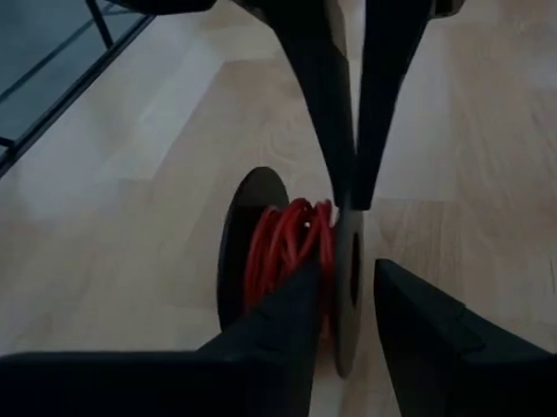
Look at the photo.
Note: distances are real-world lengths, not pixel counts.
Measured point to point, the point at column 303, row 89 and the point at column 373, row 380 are 103 mm apart.
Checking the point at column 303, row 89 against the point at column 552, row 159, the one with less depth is the point at column 303, row 89.
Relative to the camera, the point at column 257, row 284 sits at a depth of 116 mm.
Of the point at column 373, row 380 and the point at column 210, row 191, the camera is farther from the point at column 210, row 191.
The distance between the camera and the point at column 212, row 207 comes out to 205 mm.
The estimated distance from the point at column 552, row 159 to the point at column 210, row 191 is 178 mm.
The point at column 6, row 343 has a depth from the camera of 179 mm.
